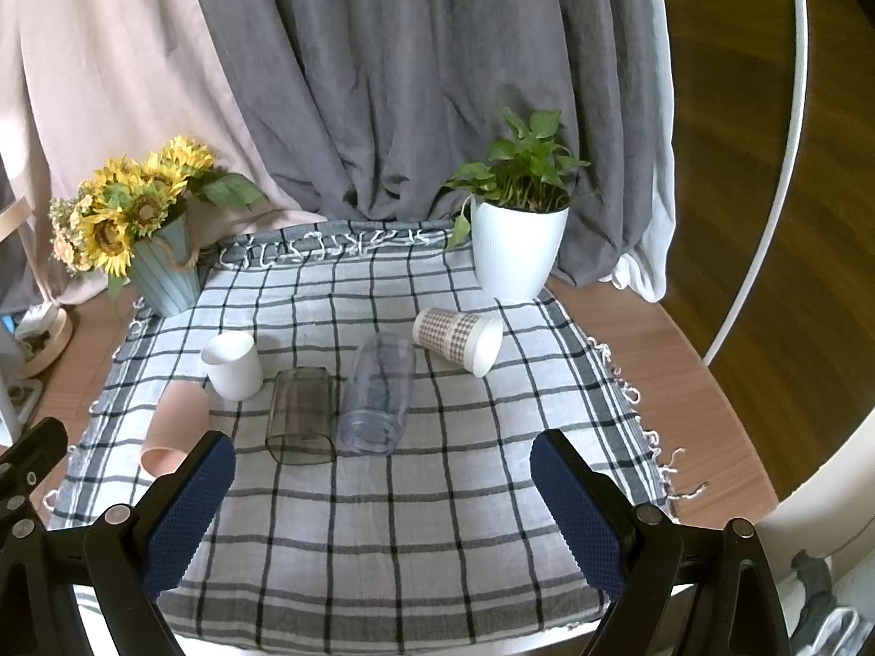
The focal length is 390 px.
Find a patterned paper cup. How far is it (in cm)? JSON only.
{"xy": [468, 340], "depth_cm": 41.7}
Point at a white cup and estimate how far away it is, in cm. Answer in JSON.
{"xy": [232, 363], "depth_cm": 39.9}
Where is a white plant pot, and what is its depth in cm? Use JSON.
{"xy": [516, 245], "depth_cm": 47.6}
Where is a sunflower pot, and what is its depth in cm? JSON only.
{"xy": [163, 276], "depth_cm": 52.6}
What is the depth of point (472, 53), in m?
0.459
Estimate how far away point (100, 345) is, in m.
0.549
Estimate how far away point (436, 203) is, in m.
0.645
